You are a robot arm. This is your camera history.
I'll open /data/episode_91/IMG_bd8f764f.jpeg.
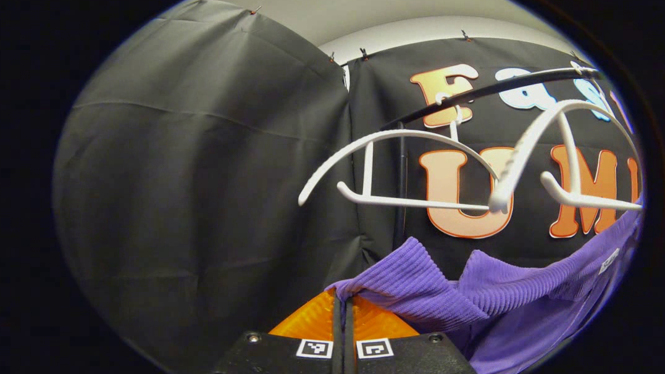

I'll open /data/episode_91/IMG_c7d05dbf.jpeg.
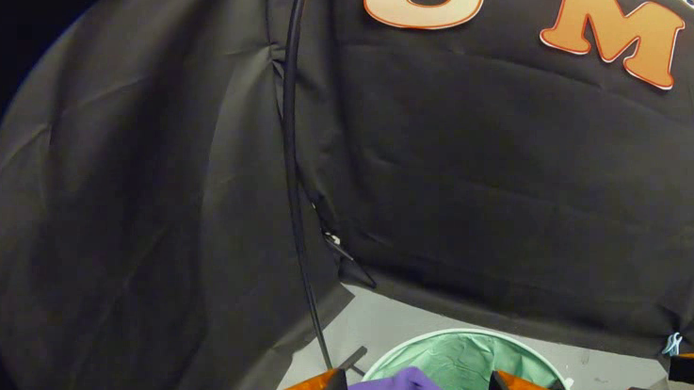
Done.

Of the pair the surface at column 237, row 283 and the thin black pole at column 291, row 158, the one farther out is the surface at column 237, row 283.
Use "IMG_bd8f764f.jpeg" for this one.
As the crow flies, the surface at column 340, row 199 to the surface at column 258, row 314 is 50 centimeters.
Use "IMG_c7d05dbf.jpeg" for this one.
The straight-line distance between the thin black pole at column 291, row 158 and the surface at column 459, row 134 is 38 centimeters.
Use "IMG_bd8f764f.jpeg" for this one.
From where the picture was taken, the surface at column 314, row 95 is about 68 centimeters away.
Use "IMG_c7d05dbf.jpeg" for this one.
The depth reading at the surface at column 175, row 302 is 53 centimeters.
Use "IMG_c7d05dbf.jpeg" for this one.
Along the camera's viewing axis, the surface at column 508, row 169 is 57 centimeters out.
